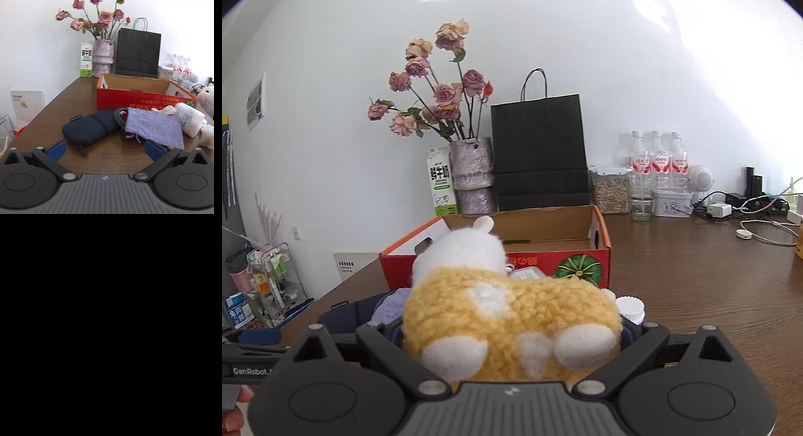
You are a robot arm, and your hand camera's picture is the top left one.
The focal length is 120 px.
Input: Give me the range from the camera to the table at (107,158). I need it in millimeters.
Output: 202
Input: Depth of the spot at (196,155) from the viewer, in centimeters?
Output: 7.4
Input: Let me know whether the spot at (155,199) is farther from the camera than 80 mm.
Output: nope
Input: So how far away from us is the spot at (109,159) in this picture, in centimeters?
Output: 20.0
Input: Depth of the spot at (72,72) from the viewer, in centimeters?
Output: 83.9
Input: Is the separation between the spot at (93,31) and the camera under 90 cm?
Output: yep
